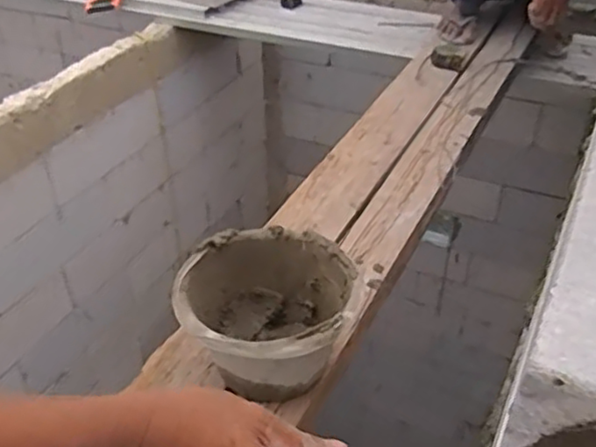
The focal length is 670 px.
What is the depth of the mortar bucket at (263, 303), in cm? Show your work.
Opposite edges: (170, 299), (351, 299)
Actual span ≈ 26.3 cm
Apparent span = 351 − 170 = 181 px
Distance from the camera = focal length × actual span / apparent span = 670 × 26.3 / 181 = 97.4 cm
